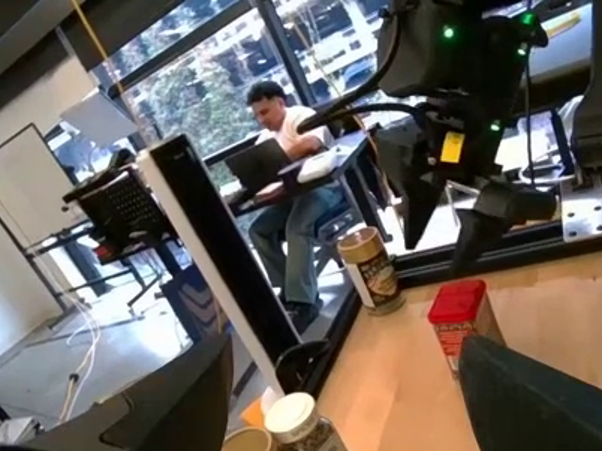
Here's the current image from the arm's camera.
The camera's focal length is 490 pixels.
Reading the image line by line, starting at the top like a page of text, which of the red lid near (458, 298) or the white-lidded jar near (303, 432) comes earlier? the red lid
Going by the picture, should the red lid near (458, 298) be shifted left or right to make it more off-centre? right
Suppose a haze effect is added that grows stronger toward the top of the picture; which of the red lid near (458, 298) or the white-lidded jar near (303, 432) looks hazier? the red lid
To start with the leftmost of the two items in the image, which should the arm pick up, the white-lidded jar near (303, 432) or the red lid near (458, 298)? the white-lidded jar
